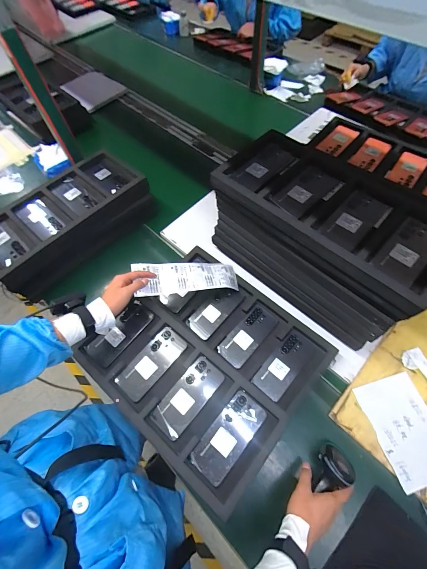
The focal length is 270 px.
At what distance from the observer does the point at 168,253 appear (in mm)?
907

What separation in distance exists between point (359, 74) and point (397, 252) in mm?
1181

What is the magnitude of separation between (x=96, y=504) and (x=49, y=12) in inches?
103.94

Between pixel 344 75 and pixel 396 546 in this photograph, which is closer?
pixel 396 546

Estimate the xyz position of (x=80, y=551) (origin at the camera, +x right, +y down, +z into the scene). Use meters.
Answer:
(-0.167, 0.336, 0.335)

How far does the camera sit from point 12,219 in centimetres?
77.7

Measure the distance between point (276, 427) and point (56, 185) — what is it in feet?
2.95

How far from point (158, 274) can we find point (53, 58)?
6.082 ft

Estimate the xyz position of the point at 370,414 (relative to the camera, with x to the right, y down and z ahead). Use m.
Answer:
(0.363, 0.300, 0.615)

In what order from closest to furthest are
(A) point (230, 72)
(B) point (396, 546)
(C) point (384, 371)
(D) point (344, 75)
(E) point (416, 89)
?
(B) point (396, 546), (C) point (384, 371), (E) point (416, 89), (D) point (344, 75), (A) point (230, 72)

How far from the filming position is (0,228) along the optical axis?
75.8 cm

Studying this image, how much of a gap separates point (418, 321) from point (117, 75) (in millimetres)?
1816

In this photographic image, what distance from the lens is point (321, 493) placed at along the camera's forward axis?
1.642ft

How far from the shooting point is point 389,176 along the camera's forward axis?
2.660 feet

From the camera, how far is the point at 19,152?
1170mm

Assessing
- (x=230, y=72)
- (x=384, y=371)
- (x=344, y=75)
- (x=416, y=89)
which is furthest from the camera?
(x=230, y=72)

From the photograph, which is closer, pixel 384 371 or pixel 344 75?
pixel 384 371

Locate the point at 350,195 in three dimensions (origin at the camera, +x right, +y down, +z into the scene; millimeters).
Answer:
(287, -187, 559)

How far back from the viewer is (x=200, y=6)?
1557 millimetres

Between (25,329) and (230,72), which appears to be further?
(230,72)

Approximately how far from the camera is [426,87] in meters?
1.09

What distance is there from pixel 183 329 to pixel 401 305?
17.80 inches

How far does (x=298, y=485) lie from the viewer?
1.650 feet
